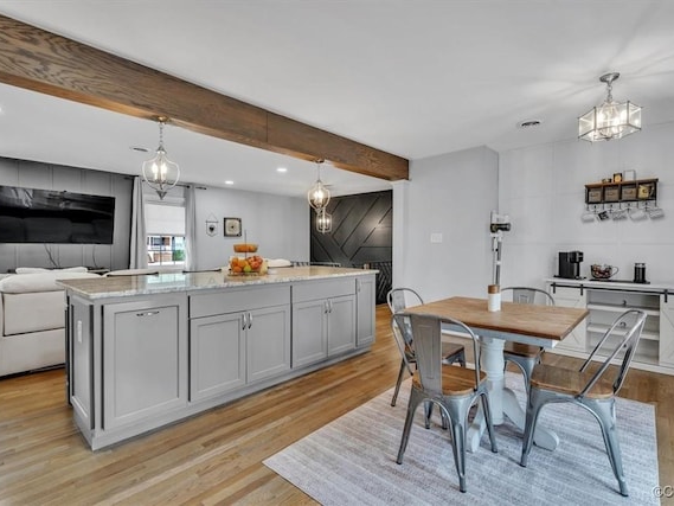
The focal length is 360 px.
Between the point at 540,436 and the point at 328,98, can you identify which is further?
the point at 328,98

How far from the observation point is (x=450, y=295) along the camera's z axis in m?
4.94

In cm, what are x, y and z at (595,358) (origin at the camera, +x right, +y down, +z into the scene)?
(287, 117, 386)

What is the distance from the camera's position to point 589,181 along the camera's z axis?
4.14 meters

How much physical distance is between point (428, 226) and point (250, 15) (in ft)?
12.4

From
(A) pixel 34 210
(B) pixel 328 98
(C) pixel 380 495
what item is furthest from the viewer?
(A) pixel 34 210

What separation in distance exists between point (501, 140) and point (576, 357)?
2.69 m

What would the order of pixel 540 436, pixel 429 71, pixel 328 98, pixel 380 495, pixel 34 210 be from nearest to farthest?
pixel 380 495
pixel 540 436
pixel 429 71
pixel 328 98
pixel 34 210

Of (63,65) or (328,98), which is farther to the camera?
(328,98)

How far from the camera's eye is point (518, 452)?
214 cm

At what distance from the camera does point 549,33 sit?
2.13 m

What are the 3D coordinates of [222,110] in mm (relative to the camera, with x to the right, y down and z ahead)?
(-975, -1212, 3061)

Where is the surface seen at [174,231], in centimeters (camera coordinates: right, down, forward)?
(-330, -44, 736)

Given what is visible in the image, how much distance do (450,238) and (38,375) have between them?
4.95 meters

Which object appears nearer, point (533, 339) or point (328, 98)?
point (533, 339)

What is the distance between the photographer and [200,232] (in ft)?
25.0

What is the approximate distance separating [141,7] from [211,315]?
196 cm

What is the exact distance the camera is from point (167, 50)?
239cm

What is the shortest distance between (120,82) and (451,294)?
4.32 metres

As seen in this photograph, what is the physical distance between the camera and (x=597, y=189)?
13.2 ft

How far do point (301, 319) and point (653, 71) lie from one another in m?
3.41

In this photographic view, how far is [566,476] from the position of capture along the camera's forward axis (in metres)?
1.90

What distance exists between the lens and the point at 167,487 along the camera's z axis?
6.21 feet
